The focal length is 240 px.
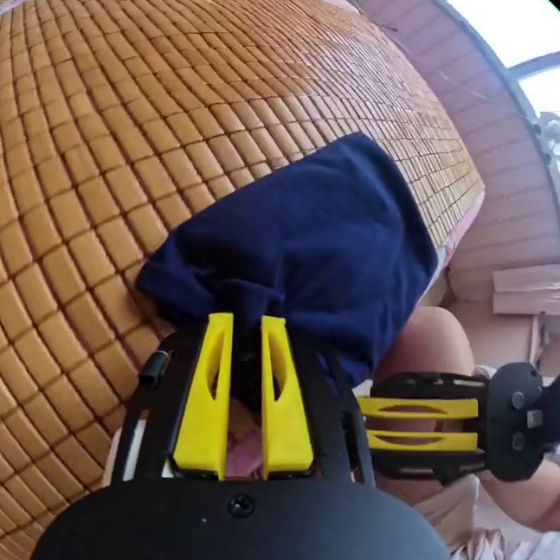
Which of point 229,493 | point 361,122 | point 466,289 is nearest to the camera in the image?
point 229,493

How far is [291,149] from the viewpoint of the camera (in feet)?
0.929

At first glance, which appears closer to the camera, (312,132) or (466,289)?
(312,132)

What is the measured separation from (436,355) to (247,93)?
45.2cm

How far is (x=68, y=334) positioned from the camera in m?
0.139

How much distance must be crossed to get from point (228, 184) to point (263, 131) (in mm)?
96

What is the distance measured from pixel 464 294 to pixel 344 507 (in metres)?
2.271

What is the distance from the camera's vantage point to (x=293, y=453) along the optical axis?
2.27 inches

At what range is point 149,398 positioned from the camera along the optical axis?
0.218 feet

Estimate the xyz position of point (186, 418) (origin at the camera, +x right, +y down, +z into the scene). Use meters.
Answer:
(-0.028, 0.042, 0.063)

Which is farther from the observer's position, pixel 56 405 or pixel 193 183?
pixel 193 183

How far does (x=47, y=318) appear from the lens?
0.131m

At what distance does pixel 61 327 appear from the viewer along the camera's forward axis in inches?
5.37

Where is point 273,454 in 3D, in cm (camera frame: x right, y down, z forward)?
(-0.1, 4.8, 5.6)

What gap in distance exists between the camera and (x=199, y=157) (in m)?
0.222

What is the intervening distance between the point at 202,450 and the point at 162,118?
288 mm

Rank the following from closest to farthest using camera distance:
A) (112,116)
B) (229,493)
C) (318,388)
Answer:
(229,493), (318,388), (112,116)

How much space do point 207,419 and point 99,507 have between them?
41 millimetres

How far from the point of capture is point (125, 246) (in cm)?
17.4

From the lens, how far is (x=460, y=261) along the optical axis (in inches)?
63.82

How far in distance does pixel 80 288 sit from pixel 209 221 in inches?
4.58

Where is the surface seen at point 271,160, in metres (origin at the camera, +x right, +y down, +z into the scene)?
(-0.007, -0.137, 0.264)

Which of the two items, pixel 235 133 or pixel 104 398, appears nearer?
pixel 104 398
